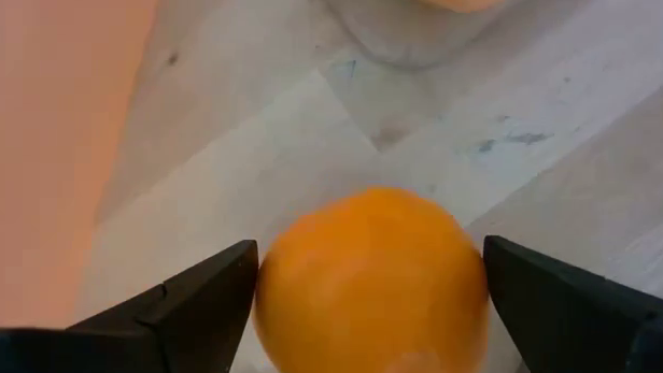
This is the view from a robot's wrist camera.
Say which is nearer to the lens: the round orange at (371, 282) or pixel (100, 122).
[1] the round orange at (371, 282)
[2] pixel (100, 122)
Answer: 1
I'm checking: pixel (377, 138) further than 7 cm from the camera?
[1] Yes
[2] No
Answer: 1
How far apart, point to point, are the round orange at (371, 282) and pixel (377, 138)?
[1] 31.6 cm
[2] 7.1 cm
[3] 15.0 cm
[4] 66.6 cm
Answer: 2
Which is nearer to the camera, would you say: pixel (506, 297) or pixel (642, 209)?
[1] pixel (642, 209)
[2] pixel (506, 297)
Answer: 2
